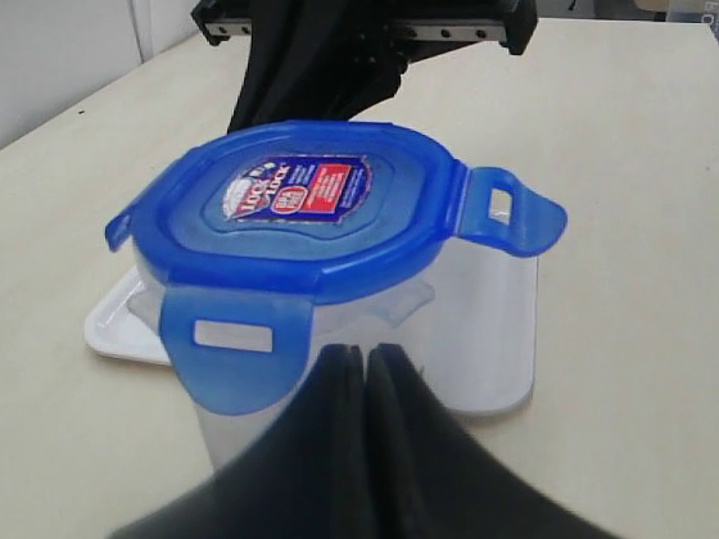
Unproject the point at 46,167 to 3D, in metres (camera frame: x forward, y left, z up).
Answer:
(0.570, 0.278, 0.091)

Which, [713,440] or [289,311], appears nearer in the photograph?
[289,311]

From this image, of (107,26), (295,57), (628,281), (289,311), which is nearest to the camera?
(289,311)

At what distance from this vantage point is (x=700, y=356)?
347mm

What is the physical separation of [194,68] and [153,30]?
101mm

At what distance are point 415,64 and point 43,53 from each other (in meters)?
0.405

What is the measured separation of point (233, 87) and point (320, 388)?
66.6 centimetres

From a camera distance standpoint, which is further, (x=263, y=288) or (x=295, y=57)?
(x=295, y=57)

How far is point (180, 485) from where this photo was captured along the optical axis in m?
0.298

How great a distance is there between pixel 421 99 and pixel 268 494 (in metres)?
0.633

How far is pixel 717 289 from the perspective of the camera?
390mm

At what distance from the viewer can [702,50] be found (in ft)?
2.424

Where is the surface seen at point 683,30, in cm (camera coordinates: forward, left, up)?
(80.5, -41.7, 30.8)

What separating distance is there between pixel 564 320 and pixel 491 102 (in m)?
0.341

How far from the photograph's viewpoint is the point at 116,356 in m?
0.362

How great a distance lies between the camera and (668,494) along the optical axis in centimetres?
28.2

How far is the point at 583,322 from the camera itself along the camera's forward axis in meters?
0.372

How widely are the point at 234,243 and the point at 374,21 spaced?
0.462 feet

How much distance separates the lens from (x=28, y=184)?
54.6 centimetres

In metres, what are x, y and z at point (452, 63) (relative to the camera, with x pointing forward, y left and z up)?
(0.752, -0.112, 0.247)

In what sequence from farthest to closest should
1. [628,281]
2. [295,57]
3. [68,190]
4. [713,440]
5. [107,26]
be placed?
1. [107,26]
2. [68,190]
3. [628,281]
4. [713,440]
5. [295,57]

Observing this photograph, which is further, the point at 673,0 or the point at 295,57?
the point at 673,0

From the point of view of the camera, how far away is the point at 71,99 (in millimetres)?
707
